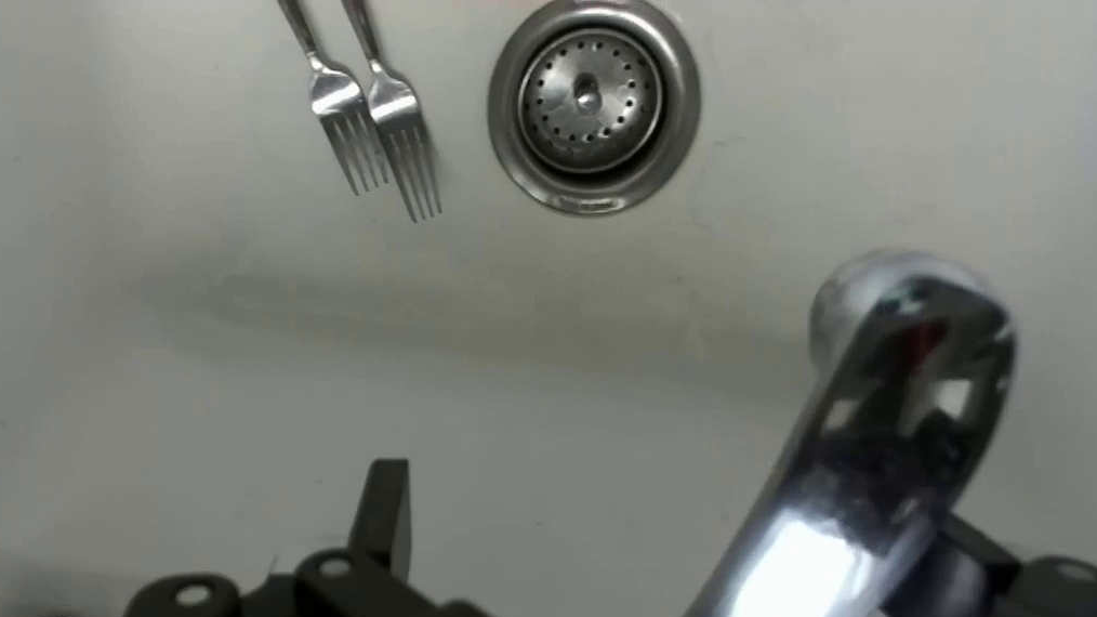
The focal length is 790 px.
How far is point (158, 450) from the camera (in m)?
0.403
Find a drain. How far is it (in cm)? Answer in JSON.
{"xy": [596, 79], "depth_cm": 44.6}
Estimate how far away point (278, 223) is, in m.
0.460
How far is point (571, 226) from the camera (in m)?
0.464
